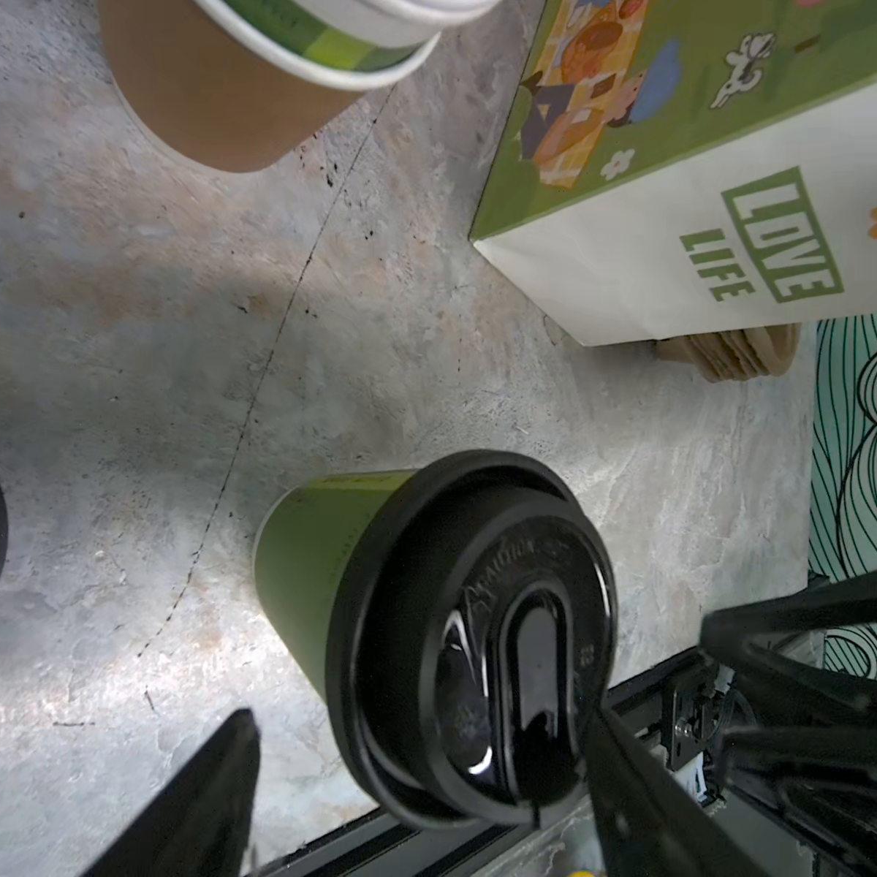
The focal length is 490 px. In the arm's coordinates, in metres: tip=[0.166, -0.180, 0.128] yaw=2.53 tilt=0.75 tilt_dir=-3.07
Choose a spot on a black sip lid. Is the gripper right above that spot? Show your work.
Black sip lid: at (479, 644)
Where the gripper would land: (398, 719)
Error right in the picture ≈ 0.019 m
Error up in the picture ≈ 0.011 m
Picture right, in the arm's axes = (cos(yaw), sin(yaw)) = (cos(2.53), sin(2.53)) = (-0.819, 0.574)
Picture up, in the arm's axes = (-sin(yaw), cos(yaw)) = (-0.574, -0.819)
Move = error right × picture right + error up × picture up = 0.019 × (-0.819, 0.574) + 0.011 × (-0.574, -0.819) = (-0.022, 0.002) m
Goal = tip + move = (0.166, -0.180) + (-0.022, 0.002) = (0.144, -0.178) m
Length of the move = √((-0.022)² + 0.002²) = 0.022 m
Lined up (within 0.02 m)? 0.022 ≥ 0.02, so no
